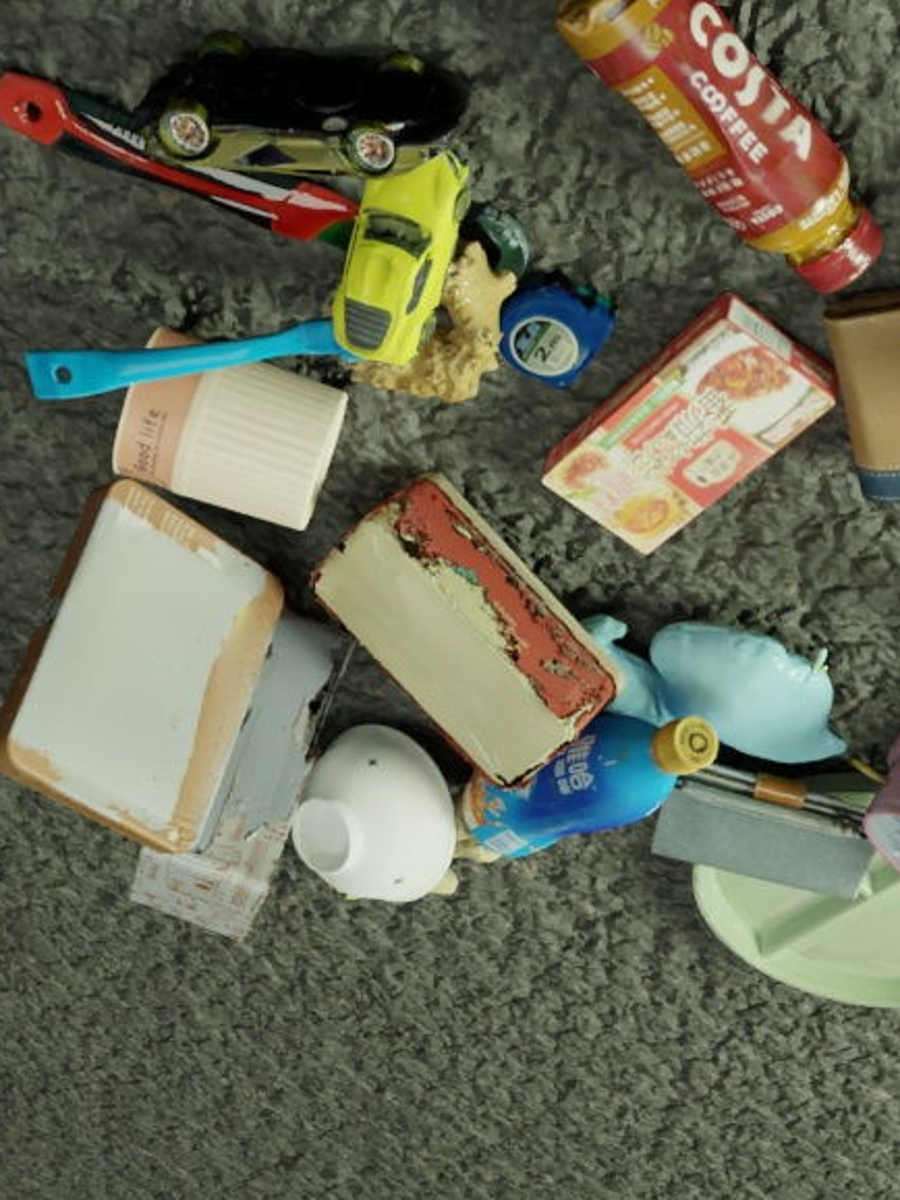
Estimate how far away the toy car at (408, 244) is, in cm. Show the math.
Opposite edges: (445, 150), (382, 363)
Actual size ≈ 10.3 cm
Size in pixels = √((445 − 382)² + (363 − 150)²) = 222 px
Focal length ≈ 1900 px
Depth = focal length × actual size ÷ size in pixels = 1900 × 10.3 ÷ 222 = 88.2 cm
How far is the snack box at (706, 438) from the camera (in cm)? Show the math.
Opposite edges: (593, 521), (792, 340)
Actual size ≈ 13.8 cm
Size in pixels = √((792 − 593)² + (521 − 340)²) = 269 px
Depth = focal length × actual size ÷ size in pixels = 1900 × 13.8 ÷ 269 = 97.5 cm
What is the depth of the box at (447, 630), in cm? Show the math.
Opposite edges: (368, 512), (575, 739)
Actual size ≈ 17.1 cm
Size in pixels = √((575 − 368)² + (739 − 512)²) = 307 px
Depth = focal length × actual size ÷ size in pixels = 1900 × 17.1 ÷ 307 = 105.8 cm
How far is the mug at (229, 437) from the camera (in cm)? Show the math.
Opposite edges: (124, 398), (331, 462)
Actual size ≈ 11.7 cm
Size in pixels = √((331 − 124)² + (462 − 398)²) = 217 px
Depth = focal length × actual size ÷ size in pixels = 1900 × 11.7 ÷ 217 = 102.4 cm
